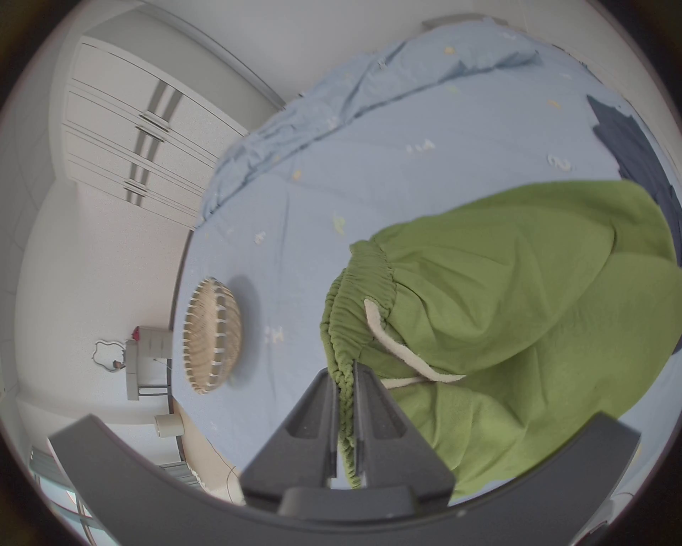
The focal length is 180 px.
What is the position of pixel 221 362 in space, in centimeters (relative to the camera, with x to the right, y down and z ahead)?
(-22.0, 16.5, 28.5)

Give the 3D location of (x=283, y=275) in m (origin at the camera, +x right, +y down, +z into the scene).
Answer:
(-0.108, 0.004, 0.347)

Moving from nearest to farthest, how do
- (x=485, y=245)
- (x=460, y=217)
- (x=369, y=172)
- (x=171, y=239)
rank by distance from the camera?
(x=485, y=245)
(x=460, y=217)
(x=369, y=172)
(x=171, y=239)

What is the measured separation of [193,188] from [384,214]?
67.43 inches

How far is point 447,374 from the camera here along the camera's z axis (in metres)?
0.14

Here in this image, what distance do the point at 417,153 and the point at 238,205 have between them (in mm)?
604

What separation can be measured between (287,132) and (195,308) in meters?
0.60

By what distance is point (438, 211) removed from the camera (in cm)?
22.1

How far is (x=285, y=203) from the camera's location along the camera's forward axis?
1.375 feet

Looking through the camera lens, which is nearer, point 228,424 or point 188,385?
point 228,424

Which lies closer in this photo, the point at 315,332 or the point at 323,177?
the point at 315,332

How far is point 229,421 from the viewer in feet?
1.09

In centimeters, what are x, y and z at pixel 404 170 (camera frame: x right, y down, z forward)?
(10.5, -16.9, 26.7)

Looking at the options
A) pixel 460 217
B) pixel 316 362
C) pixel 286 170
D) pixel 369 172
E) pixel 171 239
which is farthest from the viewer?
pixel 171 239

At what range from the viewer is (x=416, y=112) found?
28.8 cm

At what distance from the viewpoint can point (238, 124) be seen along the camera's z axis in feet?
2.64

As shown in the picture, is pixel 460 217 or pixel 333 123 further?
pixel 333 123

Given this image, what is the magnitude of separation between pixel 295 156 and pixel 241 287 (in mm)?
394

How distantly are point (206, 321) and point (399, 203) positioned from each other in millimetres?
578

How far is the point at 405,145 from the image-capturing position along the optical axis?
0.28m

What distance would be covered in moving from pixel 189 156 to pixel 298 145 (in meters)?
1.11

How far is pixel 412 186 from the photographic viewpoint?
252 millimetres

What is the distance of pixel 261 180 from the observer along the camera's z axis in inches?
21.45
